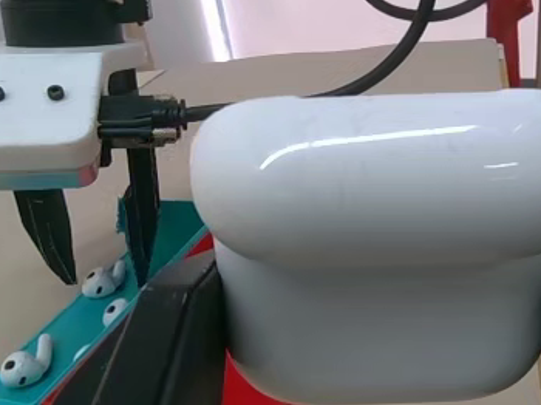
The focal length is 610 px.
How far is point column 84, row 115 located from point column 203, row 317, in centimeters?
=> Roughly 15.2 centimeters.
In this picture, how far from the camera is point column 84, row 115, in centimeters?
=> The depth is 21.7 centimeters.
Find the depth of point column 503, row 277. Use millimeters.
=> Depth: 82 millimeters.
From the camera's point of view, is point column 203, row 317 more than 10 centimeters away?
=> Nope.
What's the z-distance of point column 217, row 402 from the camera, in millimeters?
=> It's about 87 millimeters away.
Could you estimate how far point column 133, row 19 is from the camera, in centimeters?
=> Depth: 26.4 centimeters.
